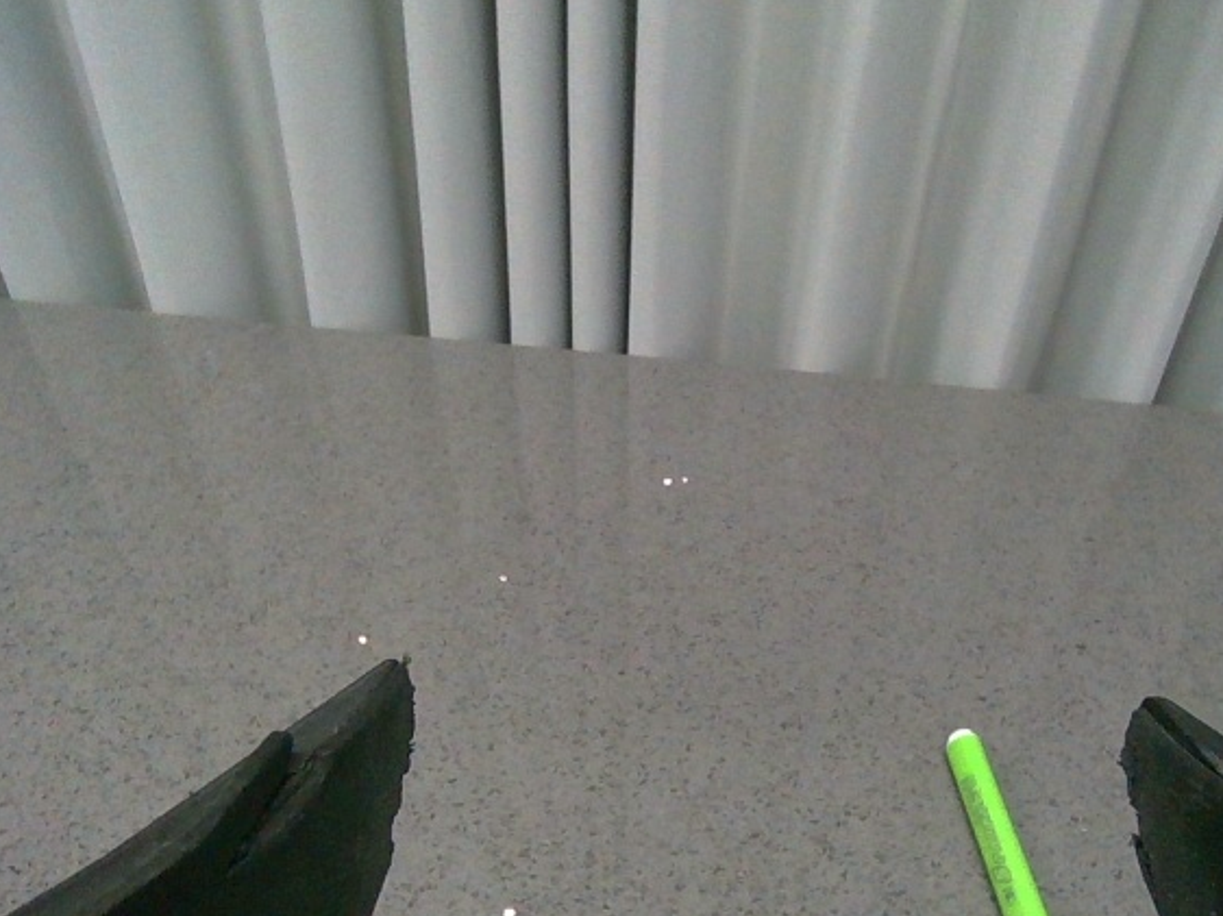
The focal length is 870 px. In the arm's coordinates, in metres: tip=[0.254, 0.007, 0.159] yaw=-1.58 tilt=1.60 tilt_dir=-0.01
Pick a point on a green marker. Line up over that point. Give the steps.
Green marker: at (1008, 871)
Going straight down, the gripper lands: below the picture
Offset right in the picture ≈ 0.117 m
Offset up in the picture ≈ 0.140 m
Picture right, in the arm's axes = (cos(yaw), sin(yaw)) = (cos(-1.58), sin(-1.58)) = (-0.009, -1.000)
Picture up, in the arm's axes = (-sin(yaw), cos(yaw)) = (1.000, -0.009)
Move = offset right × picture right + offset up × picture up = 0.117 × (-0.009, -1.000) + 0.140 × (1.000, -0.009) = (0.139, -0.118) m
Target = tip + move = (0.254, 0.007) + (0.139, -0.118) = (0.393, -0.111) m
Length of the move = √(0.139² + (-0.118)²) = 0.182 m
Lined up before the move (within 0.02 m)? 0.182 ≥ 0.02, so no
